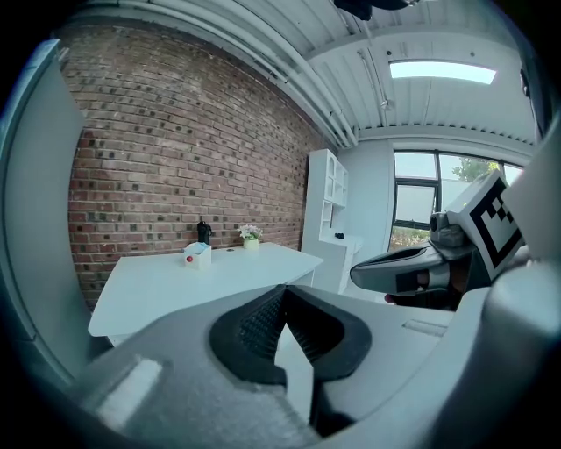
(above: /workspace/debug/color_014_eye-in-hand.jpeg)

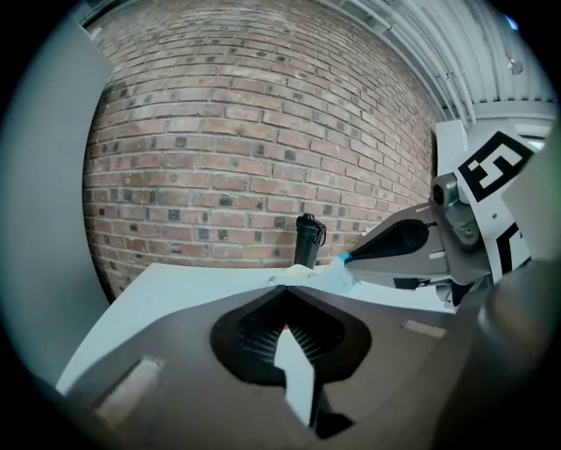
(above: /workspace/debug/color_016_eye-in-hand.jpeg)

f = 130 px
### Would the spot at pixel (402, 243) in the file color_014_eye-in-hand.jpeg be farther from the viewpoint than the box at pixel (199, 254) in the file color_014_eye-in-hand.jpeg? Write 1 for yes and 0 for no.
1

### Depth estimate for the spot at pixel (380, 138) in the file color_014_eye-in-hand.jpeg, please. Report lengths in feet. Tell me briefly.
About 6 feet.

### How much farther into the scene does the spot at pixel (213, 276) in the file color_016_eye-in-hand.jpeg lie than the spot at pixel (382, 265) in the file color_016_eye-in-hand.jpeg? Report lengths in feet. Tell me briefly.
Something like 1 foot.

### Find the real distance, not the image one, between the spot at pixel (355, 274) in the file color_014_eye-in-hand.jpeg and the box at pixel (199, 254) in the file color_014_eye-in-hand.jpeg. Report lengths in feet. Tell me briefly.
It's about 2 feet.

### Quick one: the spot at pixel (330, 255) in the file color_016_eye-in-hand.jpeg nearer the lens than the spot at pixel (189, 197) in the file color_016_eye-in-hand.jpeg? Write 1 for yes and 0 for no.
0

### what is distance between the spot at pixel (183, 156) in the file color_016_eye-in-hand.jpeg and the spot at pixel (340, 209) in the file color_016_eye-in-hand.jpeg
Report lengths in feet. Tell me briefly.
About 2 feet.

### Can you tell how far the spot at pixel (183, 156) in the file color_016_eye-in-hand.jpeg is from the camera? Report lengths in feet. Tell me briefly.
About 1 foot.

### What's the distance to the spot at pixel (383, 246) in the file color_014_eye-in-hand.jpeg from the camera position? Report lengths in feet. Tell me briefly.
7 feet from the camera.

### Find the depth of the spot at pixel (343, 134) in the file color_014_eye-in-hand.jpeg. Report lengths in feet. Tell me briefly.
Roughly 6 feet.

